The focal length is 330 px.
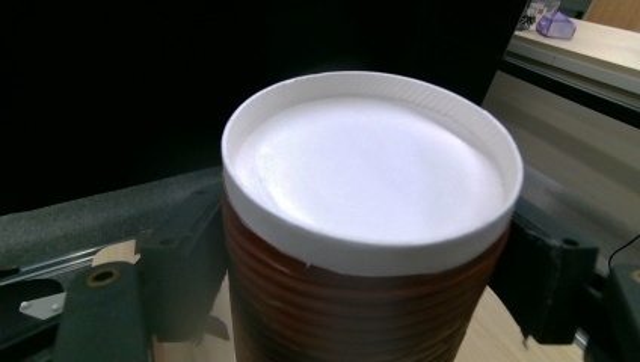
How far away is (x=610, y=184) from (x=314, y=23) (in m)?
1.212

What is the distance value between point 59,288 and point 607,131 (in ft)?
5.251

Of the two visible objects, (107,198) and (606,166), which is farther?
(107,198)

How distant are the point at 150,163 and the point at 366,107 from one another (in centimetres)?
138.4

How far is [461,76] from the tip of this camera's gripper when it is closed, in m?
1.303

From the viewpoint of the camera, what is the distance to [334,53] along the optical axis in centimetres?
112.3

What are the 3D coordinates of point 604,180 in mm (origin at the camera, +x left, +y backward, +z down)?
(-1059, -1210, -1)

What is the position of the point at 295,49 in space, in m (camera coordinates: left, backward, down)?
(0.082, -1.100, -0.442)

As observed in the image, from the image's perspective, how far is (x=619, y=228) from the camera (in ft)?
4.340

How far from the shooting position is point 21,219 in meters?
1.483

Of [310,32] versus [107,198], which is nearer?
[310,32]

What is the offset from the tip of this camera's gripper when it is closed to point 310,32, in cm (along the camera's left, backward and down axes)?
(3.9, -95.3, -48.9)

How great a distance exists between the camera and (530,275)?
0.247ft

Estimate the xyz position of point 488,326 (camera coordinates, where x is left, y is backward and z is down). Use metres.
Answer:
(-0.235, -0.453, 0.204)

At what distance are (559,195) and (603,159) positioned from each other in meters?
0.404

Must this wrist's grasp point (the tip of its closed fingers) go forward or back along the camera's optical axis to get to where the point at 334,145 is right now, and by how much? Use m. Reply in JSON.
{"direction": "back", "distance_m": 0.032}

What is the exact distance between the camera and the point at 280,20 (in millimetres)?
1037

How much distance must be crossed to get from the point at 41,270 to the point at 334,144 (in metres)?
1.646

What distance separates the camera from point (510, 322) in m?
0.459

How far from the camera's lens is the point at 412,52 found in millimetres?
1154

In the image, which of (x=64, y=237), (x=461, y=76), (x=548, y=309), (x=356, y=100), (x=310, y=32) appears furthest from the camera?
(x=64, y=237)

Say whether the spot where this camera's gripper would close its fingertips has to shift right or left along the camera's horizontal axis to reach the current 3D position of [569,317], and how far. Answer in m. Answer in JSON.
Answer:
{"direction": "right", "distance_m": 0.047}

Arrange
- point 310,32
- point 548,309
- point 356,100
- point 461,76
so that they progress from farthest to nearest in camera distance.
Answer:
point 461,76
point 310,32
point 356,100
point 548,309

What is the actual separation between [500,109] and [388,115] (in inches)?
65.83

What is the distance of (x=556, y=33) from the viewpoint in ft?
4.321

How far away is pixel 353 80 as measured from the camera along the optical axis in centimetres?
9.5

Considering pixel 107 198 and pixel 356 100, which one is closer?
pixel 356 100
